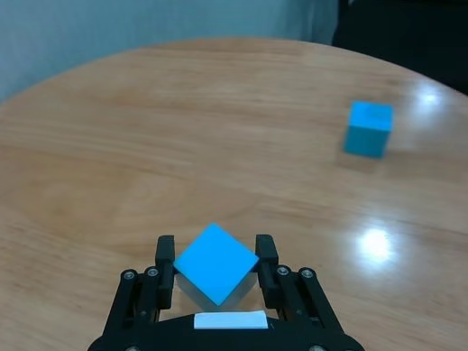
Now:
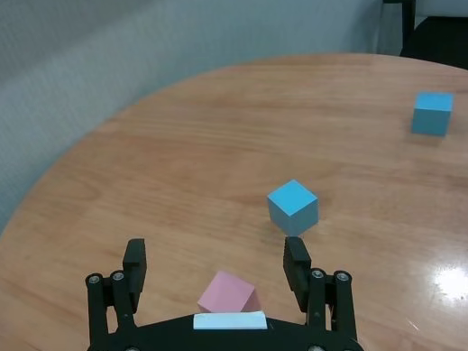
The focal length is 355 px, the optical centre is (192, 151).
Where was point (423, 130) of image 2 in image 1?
[356, 150]
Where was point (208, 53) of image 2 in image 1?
[117, 29]
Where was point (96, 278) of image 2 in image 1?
on the gripper
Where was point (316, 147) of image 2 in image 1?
[230, 170]
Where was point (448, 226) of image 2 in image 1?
[382, 295]
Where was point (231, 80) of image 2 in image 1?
[136, 69]
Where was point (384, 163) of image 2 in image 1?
[309, 197]
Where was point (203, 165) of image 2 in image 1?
[85, 194]
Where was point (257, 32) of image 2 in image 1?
[179, 4]
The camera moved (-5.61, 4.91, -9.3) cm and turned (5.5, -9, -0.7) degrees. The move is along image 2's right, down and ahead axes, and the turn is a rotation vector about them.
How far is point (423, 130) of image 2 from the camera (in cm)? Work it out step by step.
In image 1: (356, 150)
Lens distortion: small
Without the rotation = (356, 150) rotated by (-5.5, 9, 0.7) degrees = (430, 188)
Shift in y = 188 − 130 = 58 px
Pixels from centre = 188 − 151 = 37 px
Depth = (focal length × move down − pixels from centre × move ahead) ÷ shift = (355 × 4.91 − 37 × (-9.3)) ÷ 58 = (1743.05 − (-344.1)) ÷ 58 = 2087.15 ÷ 58 = 36.0 cm
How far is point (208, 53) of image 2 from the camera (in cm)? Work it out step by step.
In image 1: (117, 29)
Lens distortion: small
Without the rotation = (117, 29) rotated by (-5.5, 9, 0.7) degrees = (176, 68)
Shift in x = 176 − 208 = -32 px
Pixels from centre = 176 − 192 = -16 px
Depth = (focal length × move right − pixels from centre × move ahead) ÷ shift = (355 × (-5.61) − (-16) × (-9.3)) ÷ (-32) = (-1991.55 − 148.8) ÷ (-32) = -2140.35 ÷ (-32) = 66.9 cm
